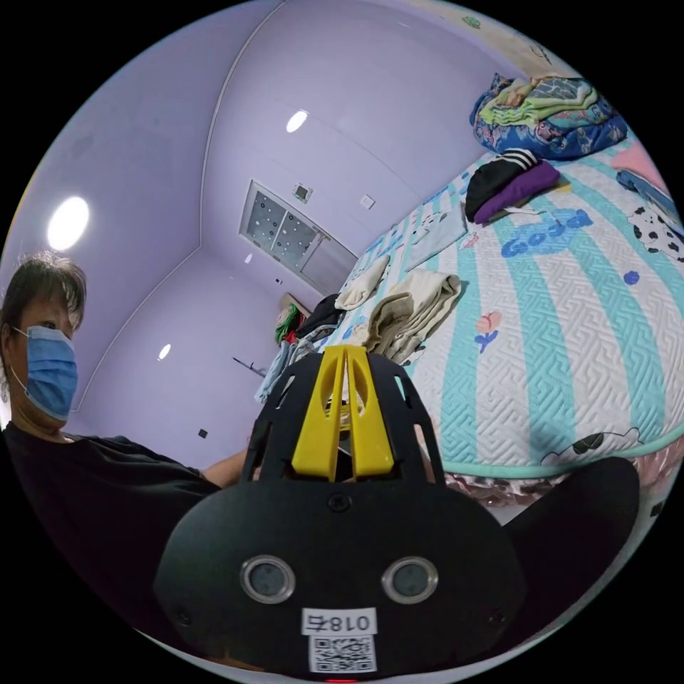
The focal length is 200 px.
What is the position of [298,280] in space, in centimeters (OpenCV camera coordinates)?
(-64.4, -95.3, 265.6)

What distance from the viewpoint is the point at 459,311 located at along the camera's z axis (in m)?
0.389

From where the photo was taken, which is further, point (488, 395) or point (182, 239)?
point (182, 239)

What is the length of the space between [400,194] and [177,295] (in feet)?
10.758

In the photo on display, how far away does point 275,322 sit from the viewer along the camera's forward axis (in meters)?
3.109

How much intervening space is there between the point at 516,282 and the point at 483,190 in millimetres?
410

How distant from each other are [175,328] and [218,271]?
116.8 cm

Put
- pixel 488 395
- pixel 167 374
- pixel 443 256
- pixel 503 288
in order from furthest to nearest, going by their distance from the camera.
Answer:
pixel 167 374 > pixel 443 256 > pixel 503 288 > pixel 488 395

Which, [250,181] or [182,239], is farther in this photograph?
[182,239]

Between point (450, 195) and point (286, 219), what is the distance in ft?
5.585

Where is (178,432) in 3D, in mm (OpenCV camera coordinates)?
(-2257, 1136, 2035)

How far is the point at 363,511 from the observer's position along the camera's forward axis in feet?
0.141

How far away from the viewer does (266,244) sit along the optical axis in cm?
230.8

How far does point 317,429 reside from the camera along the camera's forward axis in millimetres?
70

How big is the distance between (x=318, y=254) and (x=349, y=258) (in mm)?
380

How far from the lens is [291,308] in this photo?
9.515 feet

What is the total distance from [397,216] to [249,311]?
8.258ft

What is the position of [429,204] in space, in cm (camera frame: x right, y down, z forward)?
(58.2, -99.4, 109.8)

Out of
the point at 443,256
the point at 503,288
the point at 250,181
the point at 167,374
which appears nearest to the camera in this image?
the point at 503,288

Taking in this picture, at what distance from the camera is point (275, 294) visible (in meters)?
3.113

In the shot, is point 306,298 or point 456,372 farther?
point 306,298

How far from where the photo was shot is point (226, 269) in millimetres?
2899

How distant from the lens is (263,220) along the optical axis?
6.539 ft
